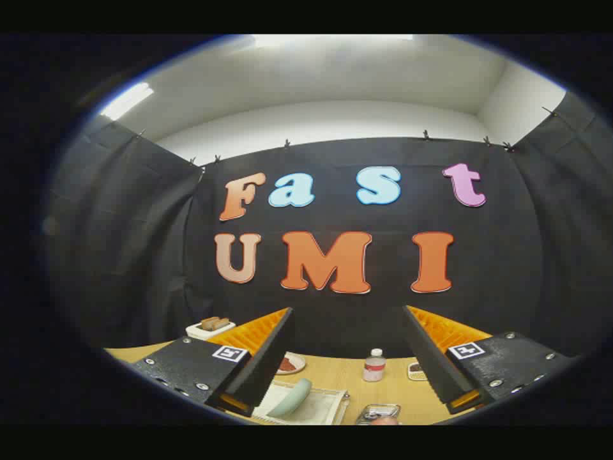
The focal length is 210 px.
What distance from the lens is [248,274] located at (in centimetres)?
88.9

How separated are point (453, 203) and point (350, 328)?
2.239ft

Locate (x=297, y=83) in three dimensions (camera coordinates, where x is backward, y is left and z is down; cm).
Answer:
(-129.3, 14.0, -135.5)

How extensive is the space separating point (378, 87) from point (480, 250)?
5.165 ft

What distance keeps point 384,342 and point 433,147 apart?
3.177ft

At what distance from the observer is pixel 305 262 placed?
80.2 cm

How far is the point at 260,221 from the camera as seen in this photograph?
92.5cm

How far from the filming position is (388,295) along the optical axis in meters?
0.670

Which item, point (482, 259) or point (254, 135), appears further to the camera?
point (254, 135)

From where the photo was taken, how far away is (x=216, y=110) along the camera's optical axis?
5.059ft

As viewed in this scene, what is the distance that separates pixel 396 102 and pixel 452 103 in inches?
21.56

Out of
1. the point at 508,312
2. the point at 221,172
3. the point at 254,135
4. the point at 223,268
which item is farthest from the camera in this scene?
the point at 254,135

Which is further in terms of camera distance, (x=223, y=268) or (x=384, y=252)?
(x=223, y=268)

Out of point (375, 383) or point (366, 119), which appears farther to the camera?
point (366, 119)

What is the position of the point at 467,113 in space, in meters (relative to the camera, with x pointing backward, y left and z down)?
(-1.192, -1.384, -1.282)

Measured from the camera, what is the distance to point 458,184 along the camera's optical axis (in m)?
0.672

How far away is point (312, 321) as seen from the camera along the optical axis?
2.432 feet

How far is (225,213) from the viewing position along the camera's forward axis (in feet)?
3.346

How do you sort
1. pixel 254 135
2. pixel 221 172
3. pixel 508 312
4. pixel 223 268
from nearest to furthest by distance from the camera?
1. pixel 508 312
2. pixel 223 268
3. pixel 221 172
4. pixel 254 135

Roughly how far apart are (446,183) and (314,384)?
1017 mm

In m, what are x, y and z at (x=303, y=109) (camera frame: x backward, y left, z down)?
(-1.457, 0.071, -1.130)

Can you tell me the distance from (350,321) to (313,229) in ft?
1.409

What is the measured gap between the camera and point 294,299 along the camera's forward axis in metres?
0.788
